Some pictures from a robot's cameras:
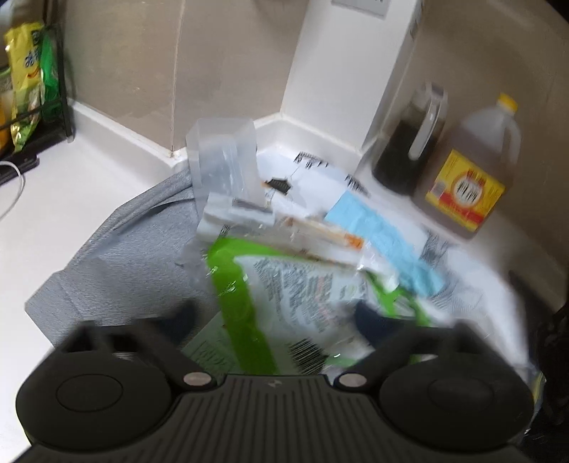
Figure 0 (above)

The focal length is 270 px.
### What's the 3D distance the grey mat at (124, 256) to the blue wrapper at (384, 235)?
252 mm

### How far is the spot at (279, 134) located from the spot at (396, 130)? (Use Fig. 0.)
198 mm

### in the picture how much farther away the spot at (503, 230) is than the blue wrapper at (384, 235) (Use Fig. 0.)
155 mm

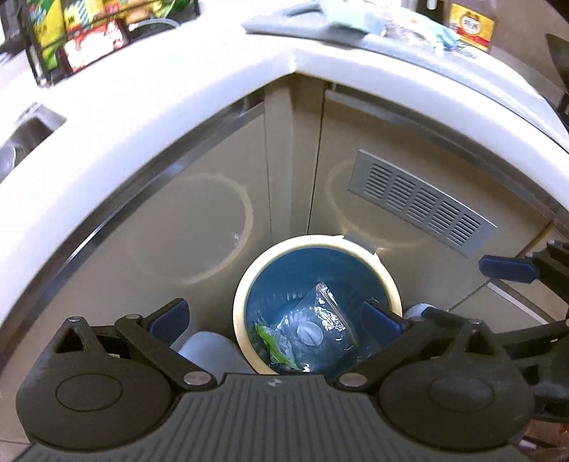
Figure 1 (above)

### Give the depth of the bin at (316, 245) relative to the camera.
489 mm

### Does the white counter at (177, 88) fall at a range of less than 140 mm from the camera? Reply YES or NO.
NO

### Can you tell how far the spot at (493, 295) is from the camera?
342 mm

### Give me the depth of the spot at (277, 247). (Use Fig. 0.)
160 mm

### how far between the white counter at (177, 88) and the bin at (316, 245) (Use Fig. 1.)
366 mm

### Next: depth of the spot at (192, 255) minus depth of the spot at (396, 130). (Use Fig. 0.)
-153 mm

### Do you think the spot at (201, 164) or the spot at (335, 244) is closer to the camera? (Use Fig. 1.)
the spot at (201, 164)

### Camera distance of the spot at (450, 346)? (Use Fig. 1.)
67 mm

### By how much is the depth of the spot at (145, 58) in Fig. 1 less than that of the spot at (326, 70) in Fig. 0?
55 mm

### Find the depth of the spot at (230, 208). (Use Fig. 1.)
350 mm

